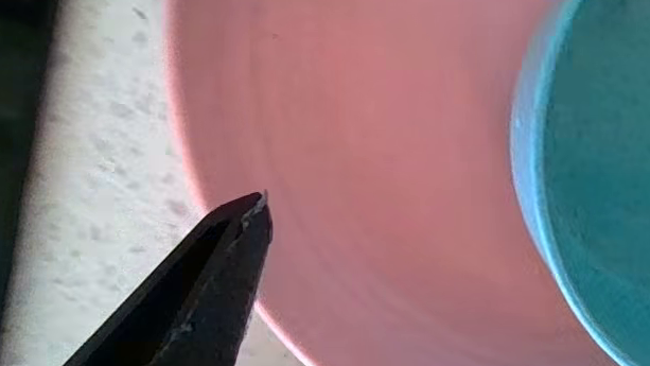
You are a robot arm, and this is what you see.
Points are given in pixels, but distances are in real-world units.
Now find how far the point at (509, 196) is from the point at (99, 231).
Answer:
approx. 0.104 metres
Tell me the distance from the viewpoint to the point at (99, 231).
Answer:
approx. 0.185 metres
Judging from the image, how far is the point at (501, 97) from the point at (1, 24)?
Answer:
approx. 0.117 metres
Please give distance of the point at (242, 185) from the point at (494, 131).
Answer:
approx. 0.065 metres
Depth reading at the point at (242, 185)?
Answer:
approx. 0.155 metres
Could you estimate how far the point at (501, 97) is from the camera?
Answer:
approx. 0.173 metres
